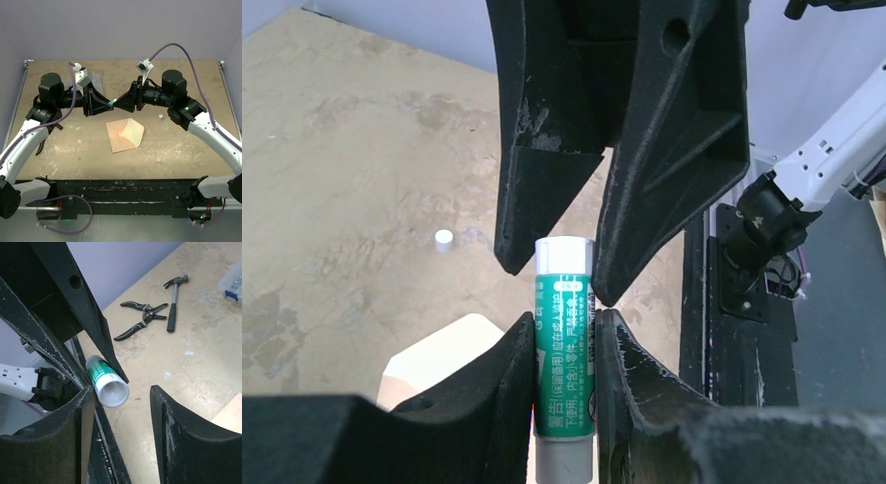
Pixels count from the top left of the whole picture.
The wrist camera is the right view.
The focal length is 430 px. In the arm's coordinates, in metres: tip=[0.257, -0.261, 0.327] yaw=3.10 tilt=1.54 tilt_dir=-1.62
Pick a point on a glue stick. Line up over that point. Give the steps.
Glue stick: at (564, 303)
Spot straight below the gripper: (573, 316)
Error right in the image ≈ -0.006 m
Error up in the image ≈ -0.006 m (measured parallel to the ground, though from here the point appears above the landing spot)
Image right, in the arm's axes = (cos(yaw), sin(yaw)) = (cos(3.10), sin(3.10)) = (-0.999, 0.042)
Image up, in the arm's axes = (-sin(yaw), cos(yaw)) = (-0.042, -0.999)
Move = error right × image right + error up × image up = -0.006 × (-0.999, 0.042) + (-0.006) × (-0.042, -0.999) = (0.006, 0.006) m
Target = tip + move = (0.257, -0.261) + (0.006, 0.006) = (0.263, -0.255) m
Length of the move = √(0.006² + 0.006²) = 0.008 m
Lined up already (within 0.02 m)? 0.008 < 0.02, so yes
